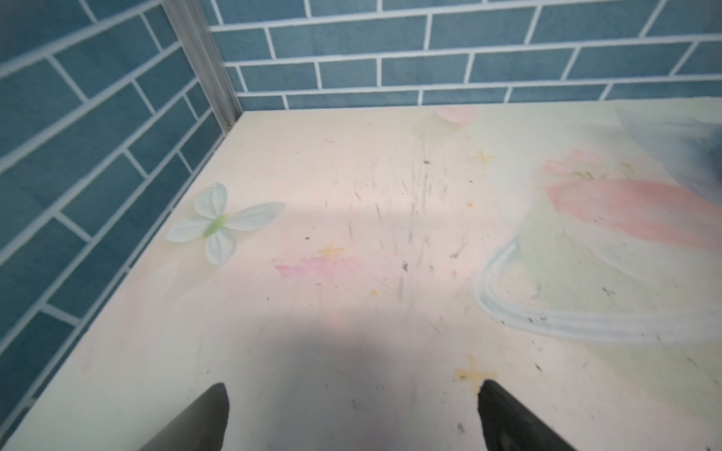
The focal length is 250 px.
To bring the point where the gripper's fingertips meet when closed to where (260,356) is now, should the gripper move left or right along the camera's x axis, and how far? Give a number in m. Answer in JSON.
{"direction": "left", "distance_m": 0.064}

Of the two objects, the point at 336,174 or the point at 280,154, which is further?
the point at 280,154

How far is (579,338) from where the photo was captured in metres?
0.17

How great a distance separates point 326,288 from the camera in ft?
0.66

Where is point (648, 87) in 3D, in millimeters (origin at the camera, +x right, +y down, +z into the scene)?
(378, -186, 325)

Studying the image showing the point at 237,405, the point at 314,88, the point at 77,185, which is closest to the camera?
the point at 237,405

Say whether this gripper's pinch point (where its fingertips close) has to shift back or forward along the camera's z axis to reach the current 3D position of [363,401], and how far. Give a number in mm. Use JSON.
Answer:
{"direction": "forward", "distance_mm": 59}

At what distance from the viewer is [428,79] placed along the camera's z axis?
343 mm

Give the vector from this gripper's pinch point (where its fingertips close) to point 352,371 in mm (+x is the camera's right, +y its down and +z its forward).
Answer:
(0, 29, 70)

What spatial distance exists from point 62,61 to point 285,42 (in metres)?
0.23

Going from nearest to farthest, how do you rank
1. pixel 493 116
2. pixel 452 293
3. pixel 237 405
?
pixel 237 405
pixel 452 293
pixel 493 116

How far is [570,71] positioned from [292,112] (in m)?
0.38

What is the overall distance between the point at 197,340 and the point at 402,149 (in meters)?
0.27

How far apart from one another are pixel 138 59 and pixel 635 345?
516 mm

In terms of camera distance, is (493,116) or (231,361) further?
(493,116)

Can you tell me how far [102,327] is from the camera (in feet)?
0.65

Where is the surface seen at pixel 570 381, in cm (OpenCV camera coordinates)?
(13.1, 7.9, 15.2)

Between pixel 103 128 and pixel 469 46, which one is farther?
pixel 469 46

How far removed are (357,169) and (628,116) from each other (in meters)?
0.34

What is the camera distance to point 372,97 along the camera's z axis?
373mm

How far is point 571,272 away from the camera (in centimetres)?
19.2

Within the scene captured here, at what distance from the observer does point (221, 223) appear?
0.26m

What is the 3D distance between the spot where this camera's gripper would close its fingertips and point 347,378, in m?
0.07

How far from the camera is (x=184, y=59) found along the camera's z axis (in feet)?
1.13

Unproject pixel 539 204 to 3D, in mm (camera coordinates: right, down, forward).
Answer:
(174, -32, 234)

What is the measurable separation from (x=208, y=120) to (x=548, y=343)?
48.1 cm

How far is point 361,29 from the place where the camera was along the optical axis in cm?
31.7
